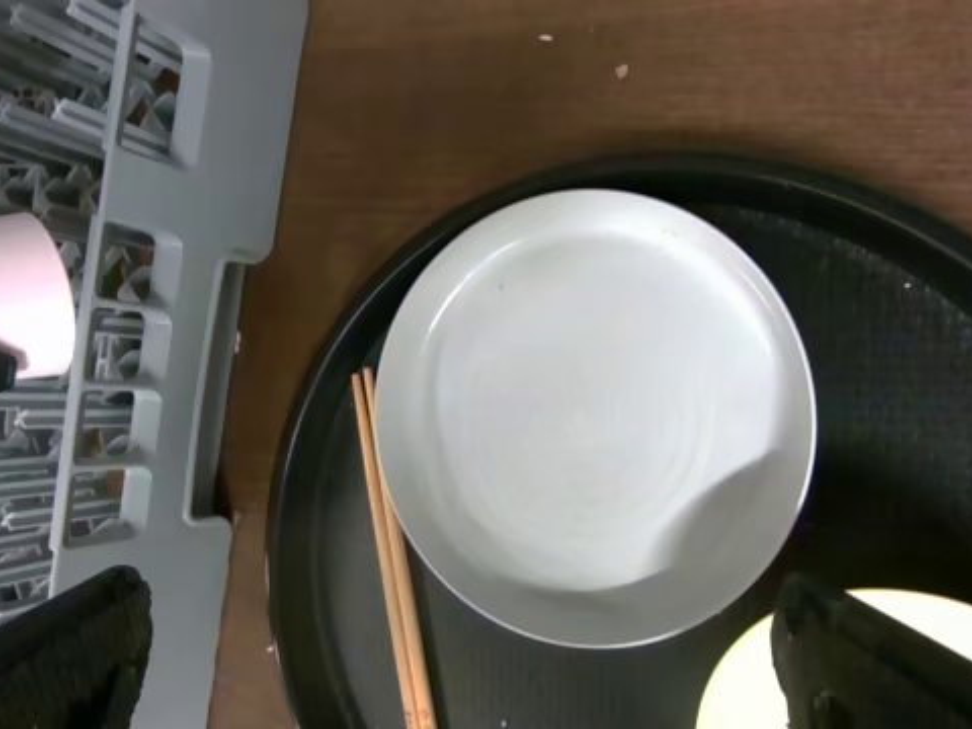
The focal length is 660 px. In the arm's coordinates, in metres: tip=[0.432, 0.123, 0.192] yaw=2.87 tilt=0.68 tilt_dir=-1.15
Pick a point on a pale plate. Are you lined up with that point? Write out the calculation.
Pale plate: pixel (596, 395)
Where the gripper would land if lowered straight down: (678, 484)
Gap right in the image ≈ -0.034 m
Gap up in the image ≈ 0.036 m
Image right, in the arm's axes = (cos(yaw), sin(yaw)) = (cos(2.87), sin(2.87)) = (-0.963, 0.268)
Image up, in the arm's axes = (-sin(yaw), cos(yaw)) = (-0.268, -0.963)
Move = gap right * image right + gap up * image up = -0.034 * (-0.963, 0.268) + 0.036 * (-0.268, -0.963) = (0.023, -0.044) m
Goal = tip + move = (0.432, 0.123) + (0.023, -0.044) = (0.455, 0.079) m
Length of the move = sqrt(0.023^2 + (-0.044)^2) = 0.050 m
Lined up (within 0.02 m)? 0.050 >= 0.02, so no
